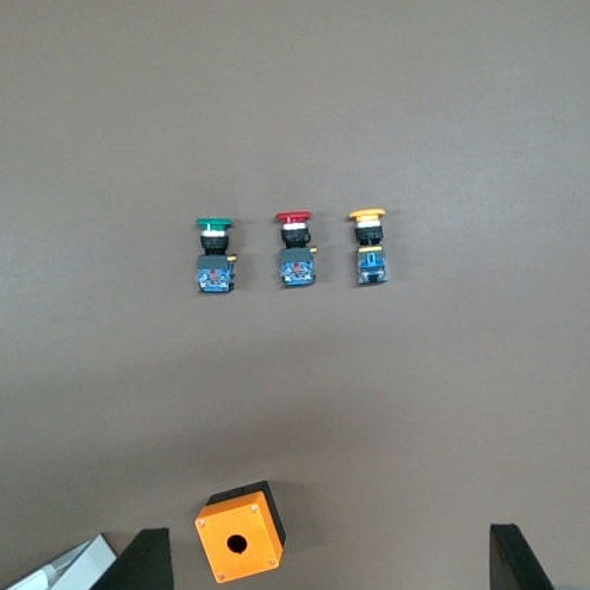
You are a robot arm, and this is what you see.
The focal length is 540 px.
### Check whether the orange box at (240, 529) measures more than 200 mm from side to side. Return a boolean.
False

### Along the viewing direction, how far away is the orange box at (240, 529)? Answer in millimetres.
About 582 mm

